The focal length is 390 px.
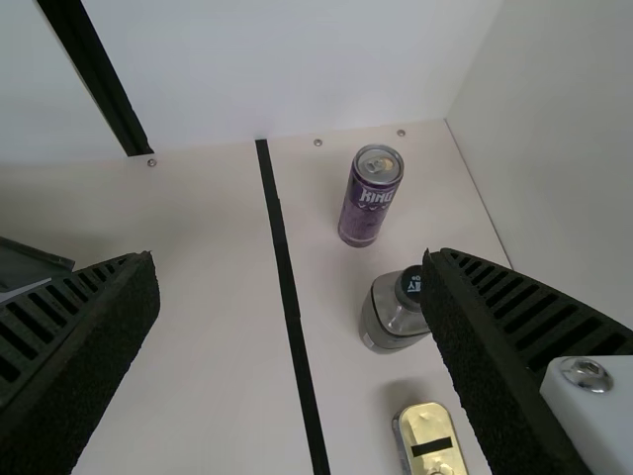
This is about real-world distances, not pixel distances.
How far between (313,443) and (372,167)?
309mm

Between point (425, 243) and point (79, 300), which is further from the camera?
point (425, 243)

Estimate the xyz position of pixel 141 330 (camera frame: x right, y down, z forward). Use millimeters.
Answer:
(-47, 25, 104)

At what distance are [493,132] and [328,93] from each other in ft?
0.776

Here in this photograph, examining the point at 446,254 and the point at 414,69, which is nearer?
the point at 446,254

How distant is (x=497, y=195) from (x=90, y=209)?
57.5 centimetres

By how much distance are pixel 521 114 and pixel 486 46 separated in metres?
0.118

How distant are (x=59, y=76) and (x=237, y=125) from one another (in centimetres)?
22.5

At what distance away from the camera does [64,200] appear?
0.547m

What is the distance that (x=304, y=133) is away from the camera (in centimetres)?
62.2

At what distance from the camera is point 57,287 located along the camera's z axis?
88 millimetres

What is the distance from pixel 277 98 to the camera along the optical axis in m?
0.548

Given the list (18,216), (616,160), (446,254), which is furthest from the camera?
(18,216)

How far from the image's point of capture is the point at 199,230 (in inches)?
21.14

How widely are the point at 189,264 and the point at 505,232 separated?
0.436 m

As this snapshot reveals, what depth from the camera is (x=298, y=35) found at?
0.467m

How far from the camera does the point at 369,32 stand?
1.585ft

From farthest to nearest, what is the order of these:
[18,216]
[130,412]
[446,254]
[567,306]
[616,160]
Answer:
[18,216] > [130,412] > [616,160] > [446,254] > [567,306]

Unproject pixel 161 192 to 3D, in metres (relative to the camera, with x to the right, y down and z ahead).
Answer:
(-0.225, -0.064, 0.561)

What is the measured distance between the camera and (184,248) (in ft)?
1.717

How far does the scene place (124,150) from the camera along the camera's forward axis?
57.8cm

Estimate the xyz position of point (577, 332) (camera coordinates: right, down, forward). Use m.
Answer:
(0.050, 0.018, 0.074)

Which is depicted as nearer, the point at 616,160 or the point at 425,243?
the point at 616,160
